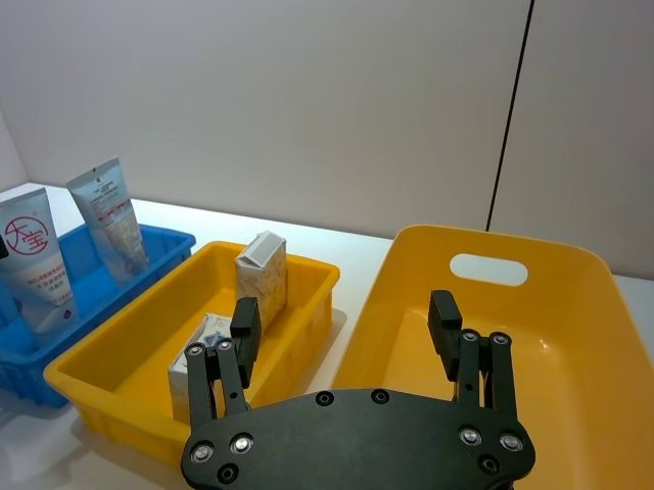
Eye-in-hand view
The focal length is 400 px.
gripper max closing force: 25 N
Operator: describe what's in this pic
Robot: A black two-fingered gripper is in front of a large empty yellow-orange bin, a smaller yellow bin holding two small cartons, and a blue bin holding two squeeze tubes, all on a white surface against a pale wall.
Operator: how far away is pixel (434,370) from the camera in this shot
Use cm.
Robot: 41.9 cm
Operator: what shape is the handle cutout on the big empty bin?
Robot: It's an elongated oval with rounded ends.
Operator: Pixel (387,181) is how far from the camera (cm)?
Robot: 61.4 cm
Operator: Please determine how far apart pixel (438,198) and the squeeze tubes seen at (107,210) are. Use cm.
Robot: 44.4 cm
Operator: Say the depth of the squeeze tubes seen at (107,210). Use cm.
Robot: 45.4 cm
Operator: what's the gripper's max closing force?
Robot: The gripper's max closing force is 25 N.
